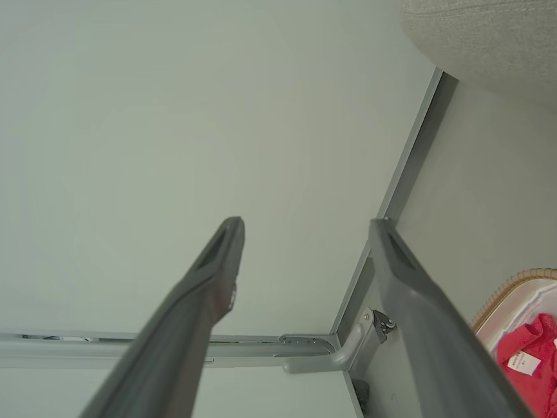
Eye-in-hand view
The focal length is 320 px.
[INFO] more distant: the surface at 16,246 or the clothing at 534,370: the surface at 16,246
[INFO] more distant: the surface at 529,114 or the surface at 138,99: the surface at 138,99
[INFO] more distant: the surface at 80,207 or the surface at 331,350: the surface at 331,350
[INFO] camera depth of the surface at 162,171: 67.2 centimeters
